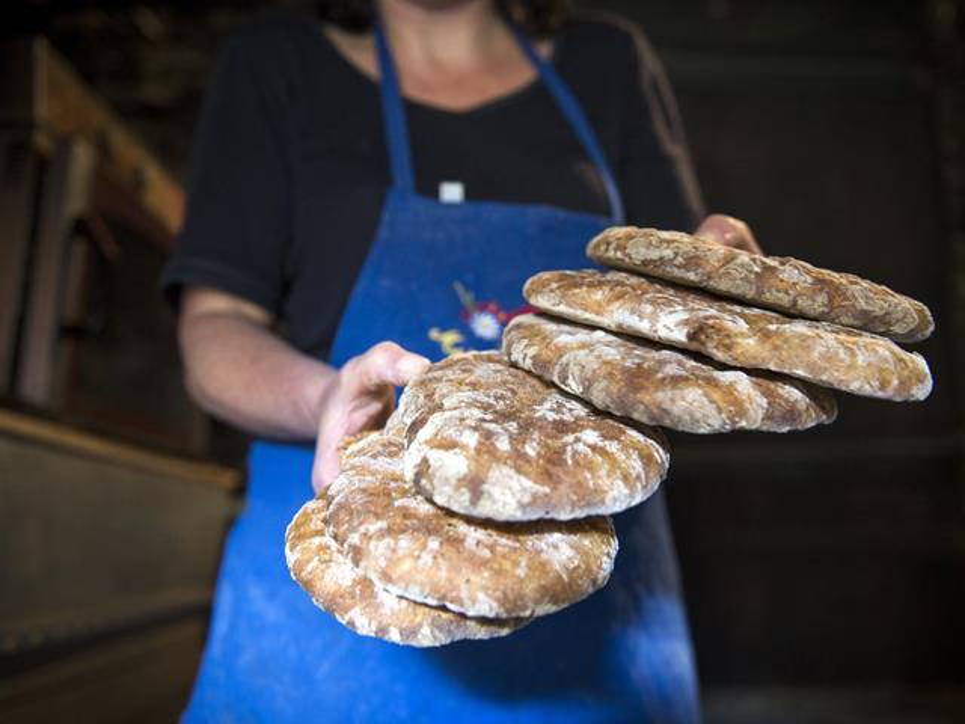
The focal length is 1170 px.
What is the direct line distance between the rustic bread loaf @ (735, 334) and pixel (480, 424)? About 12.9 cm apart.
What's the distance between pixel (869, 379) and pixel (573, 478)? They're about 14.8 cm apart.
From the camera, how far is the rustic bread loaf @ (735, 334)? About 55.7 cm from the camera.
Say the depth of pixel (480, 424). Somewhere near 56.6 cm.
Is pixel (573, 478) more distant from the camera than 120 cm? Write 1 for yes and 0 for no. 0
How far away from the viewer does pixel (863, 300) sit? Somewhere near 57.2 cm.
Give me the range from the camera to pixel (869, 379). It's 55.5 cm away.
